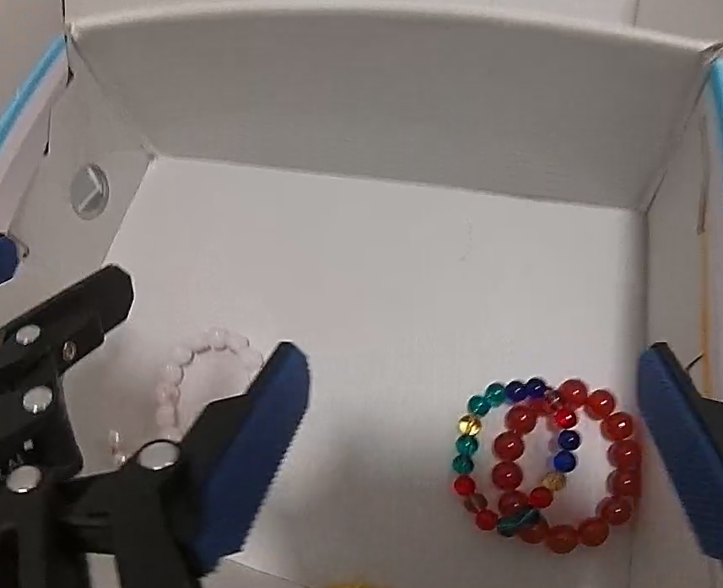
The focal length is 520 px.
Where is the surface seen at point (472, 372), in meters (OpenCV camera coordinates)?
(0.052, 0.038, 0.243)

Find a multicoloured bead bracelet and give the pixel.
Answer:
(495,446)

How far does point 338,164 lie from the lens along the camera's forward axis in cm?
29.4

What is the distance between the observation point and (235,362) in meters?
0.270

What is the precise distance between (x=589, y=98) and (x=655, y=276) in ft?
0.313

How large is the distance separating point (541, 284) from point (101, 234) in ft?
0.892

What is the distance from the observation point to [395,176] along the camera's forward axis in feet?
0.951

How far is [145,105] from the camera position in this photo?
28.9 cm

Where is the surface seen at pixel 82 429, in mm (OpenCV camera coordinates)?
(-172, 85, 276)

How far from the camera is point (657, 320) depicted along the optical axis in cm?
21.3

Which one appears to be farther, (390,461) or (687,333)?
(390,461)

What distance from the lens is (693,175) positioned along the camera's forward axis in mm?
172

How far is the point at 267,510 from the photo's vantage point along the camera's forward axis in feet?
0.779

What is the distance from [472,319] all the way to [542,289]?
39mm

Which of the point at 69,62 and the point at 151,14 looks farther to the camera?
the point at 69,62

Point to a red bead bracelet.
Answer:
(571, 467)

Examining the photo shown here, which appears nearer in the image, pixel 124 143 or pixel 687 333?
pixel 687 333

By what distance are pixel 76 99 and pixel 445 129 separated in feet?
0.721

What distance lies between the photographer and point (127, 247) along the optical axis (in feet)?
1.042
